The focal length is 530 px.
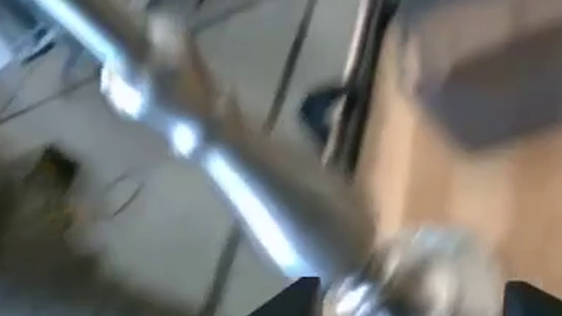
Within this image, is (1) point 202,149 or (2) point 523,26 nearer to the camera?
(1) point 202,149

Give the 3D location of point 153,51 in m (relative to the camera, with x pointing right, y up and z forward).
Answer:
(-0.043, 0.037, 0.198)

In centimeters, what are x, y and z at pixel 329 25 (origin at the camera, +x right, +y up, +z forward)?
(24.0, 61.8, 253.8)

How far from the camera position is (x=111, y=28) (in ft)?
0.626

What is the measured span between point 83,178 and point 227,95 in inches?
121.27

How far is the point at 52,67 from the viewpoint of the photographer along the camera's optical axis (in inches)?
176.17

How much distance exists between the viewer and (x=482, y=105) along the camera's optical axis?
367 mm

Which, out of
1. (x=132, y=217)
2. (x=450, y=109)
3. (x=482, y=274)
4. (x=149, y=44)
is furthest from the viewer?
(x=132, y=217)

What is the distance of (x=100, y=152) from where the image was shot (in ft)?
10.509

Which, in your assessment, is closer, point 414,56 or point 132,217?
point 414,56

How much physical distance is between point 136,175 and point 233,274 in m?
1.114

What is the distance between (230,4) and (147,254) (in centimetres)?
182.0

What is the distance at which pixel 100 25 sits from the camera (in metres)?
0.189

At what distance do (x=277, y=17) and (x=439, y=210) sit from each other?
105.04 inches

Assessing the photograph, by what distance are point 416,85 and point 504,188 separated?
103mm

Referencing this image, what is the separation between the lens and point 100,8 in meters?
0.188

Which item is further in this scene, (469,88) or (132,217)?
(132,217)

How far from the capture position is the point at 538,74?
34.1 centimetres

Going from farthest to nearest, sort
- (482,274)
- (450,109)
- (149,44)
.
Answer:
(450,109) > (482,274) > (149,44)

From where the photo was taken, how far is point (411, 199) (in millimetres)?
418

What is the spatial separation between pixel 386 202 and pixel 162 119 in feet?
0.878

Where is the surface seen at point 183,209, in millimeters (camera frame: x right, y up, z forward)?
(-401, -222, 2307)

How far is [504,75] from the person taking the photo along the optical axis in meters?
0.439
